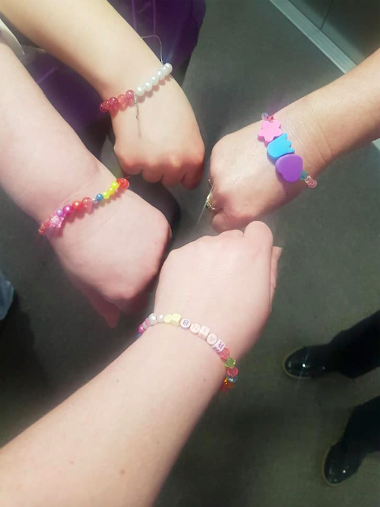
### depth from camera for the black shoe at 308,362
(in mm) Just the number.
1688

